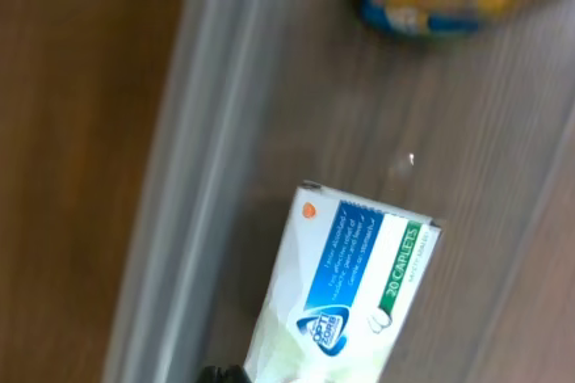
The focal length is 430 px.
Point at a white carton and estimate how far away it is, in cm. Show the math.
Location: (355, 249)
Opposite edges: (262, 312), (390, 351)
Span in the image = sqrt((390 - 262)^2 + (351 - 312)^2) = 134 px
Actual span: about 4.4 cm
Distance from the camera = focal length * actual span / span in the image = 430 * 4.4 / 134 = 14.1 cm
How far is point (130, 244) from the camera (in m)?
0.19
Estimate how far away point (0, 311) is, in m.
0.20
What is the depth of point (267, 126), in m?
0.17
